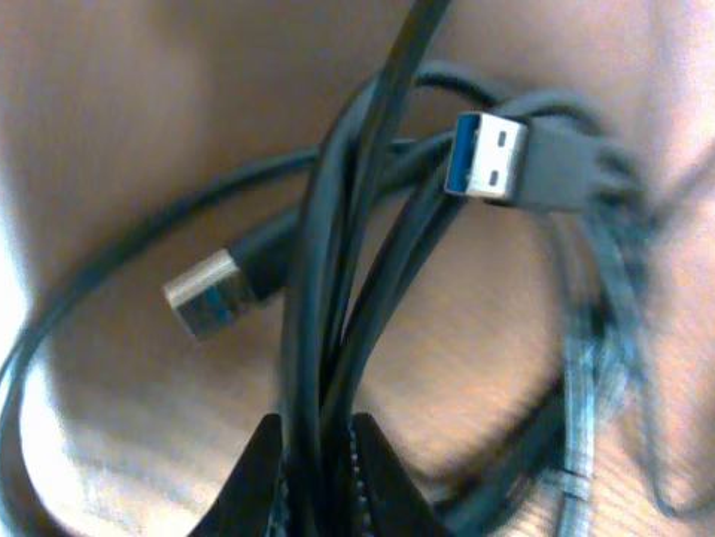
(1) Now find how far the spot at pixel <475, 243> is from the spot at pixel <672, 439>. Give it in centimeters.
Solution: 15.6 centimeters.
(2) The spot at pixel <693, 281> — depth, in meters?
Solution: 0.191 meters.
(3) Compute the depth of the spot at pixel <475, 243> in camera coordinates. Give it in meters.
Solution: 0.133 meters.
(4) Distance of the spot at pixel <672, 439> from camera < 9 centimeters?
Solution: No.
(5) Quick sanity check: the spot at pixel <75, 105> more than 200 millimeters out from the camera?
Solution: No.
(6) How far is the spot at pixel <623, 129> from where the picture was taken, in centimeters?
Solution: 15.0 centimeters.
